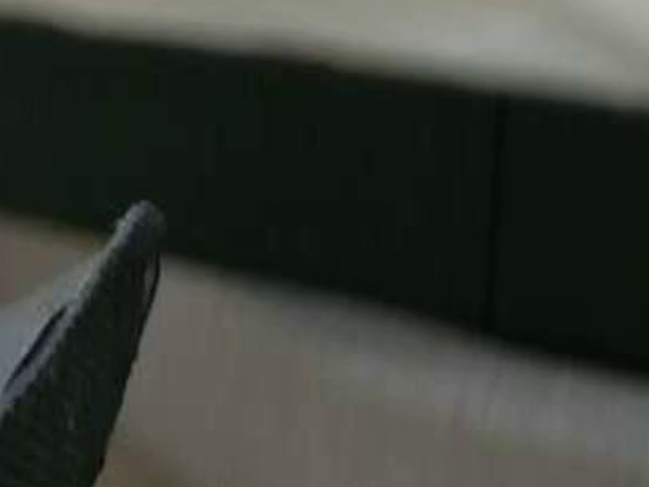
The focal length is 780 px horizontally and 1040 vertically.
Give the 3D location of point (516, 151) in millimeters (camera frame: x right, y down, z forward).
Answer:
(102, -36, 395)

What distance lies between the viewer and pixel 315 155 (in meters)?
0.45

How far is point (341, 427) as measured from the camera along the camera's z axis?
0.48 m

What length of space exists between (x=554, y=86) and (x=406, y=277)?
130mm

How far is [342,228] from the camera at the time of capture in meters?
0.46

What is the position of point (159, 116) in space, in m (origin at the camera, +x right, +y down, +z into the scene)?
(-0.097, -0.057, 0.490)

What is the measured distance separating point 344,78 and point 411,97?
39 millimetres

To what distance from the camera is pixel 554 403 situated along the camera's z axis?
1.383 feet

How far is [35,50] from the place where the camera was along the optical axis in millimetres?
510

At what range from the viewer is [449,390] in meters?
0.44

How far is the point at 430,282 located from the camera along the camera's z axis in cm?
44.5

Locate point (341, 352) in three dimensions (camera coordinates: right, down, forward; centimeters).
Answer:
(1.2, 5.0, 47.3)

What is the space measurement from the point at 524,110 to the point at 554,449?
0.478 feet

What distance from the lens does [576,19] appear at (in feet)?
1.12

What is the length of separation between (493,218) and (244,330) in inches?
7.03

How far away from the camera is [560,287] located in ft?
1.34
